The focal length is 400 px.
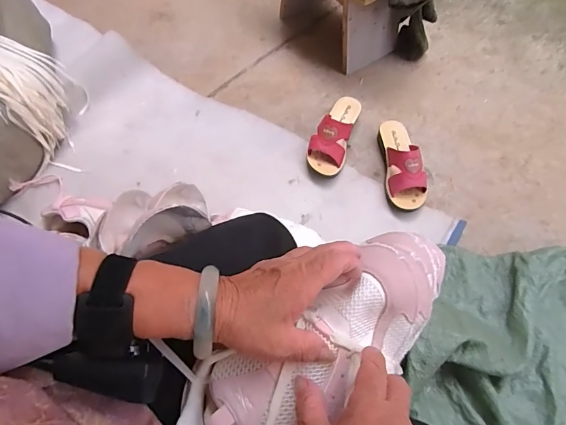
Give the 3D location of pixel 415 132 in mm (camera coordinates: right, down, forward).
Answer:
(314, -191, 954)

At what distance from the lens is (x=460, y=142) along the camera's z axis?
93.9cm

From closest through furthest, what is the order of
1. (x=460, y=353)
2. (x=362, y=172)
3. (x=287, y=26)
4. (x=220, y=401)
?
(x=220, y=401) < (x=460, y=353) < (x=362, y=172) < (x=287, y=26)

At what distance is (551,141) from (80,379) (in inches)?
41.61

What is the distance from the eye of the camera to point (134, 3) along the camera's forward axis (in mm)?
1197

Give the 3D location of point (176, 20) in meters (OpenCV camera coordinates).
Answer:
(-0.314, -0.569, 1.162)

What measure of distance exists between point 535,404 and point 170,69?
3.552 feet

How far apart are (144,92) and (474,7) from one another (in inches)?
38.31

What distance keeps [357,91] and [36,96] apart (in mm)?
736

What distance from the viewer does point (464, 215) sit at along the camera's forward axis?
2.827 ft

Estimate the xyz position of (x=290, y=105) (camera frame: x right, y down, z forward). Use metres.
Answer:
(0.018, -0.270, 0.999)

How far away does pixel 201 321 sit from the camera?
10.64 inches

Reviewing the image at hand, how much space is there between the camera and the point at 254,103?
1.01 metres

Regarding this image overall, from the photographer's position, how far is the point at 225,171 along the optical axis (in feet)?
2.95

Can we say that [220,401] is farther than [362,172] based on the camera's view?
No

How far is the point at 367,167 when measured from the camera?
90.7 centimetres

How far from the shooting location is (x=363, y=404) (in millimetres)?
252

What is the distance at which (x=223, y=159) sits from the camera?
0.91 meters

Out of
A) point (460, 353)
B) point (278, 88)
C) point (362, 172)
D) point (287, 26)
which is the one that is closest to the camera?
point (460, 353)

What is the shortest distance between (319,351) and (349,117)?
0.72m

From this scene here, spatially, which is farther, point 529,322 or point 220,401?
point 529,322

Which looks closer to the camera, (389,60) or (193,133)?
(193,133)

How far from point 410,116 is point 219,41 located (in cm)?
54.7
